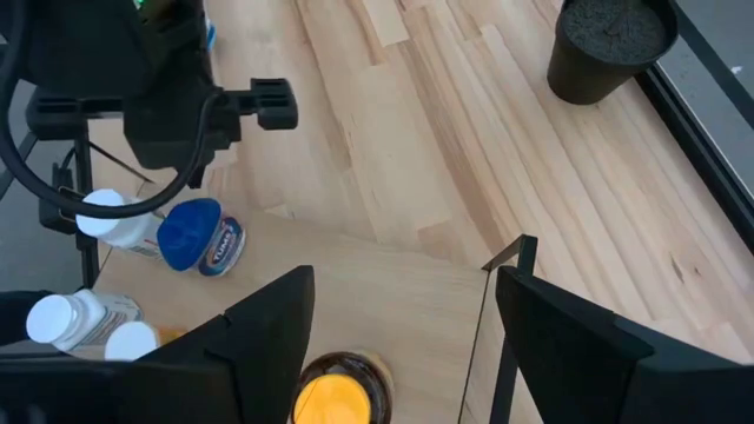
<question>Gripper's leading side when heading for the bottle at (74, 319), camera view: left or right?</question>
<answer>left</answer>
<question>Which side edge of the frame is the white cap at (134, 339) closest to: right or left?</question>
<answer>left</answer>
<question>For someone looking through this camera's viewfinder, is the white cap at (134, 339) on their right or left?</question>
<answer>left</answer>
